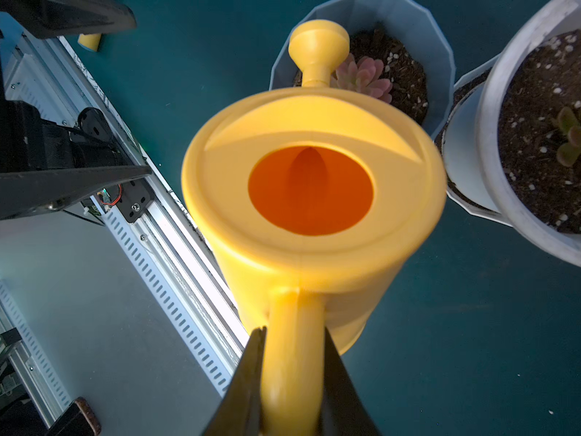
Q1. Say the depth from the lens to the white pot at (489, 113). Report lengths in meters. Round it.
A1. Roughly 0.16 m.

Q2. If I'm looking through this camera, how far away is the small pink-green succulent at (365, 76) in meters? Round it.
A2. Roughly 0.21 m.

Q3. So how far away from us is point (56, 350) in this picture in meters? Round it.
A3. Roughly 0.51 m.

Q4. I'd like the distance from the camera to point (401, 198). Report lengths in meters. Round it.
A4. Roughly 0.08 m.

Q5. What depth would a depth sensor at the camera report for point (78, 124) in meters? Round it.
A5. Roughly 0.39 m.

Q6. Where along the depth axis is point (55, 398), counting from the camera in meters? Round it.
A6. Roughly 0.53 m.

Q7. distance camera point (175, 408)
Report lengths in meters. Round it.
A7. Roughly 0.44 m.

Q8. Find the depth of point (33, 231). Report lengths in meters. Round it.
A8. Roughly 0.49 m.

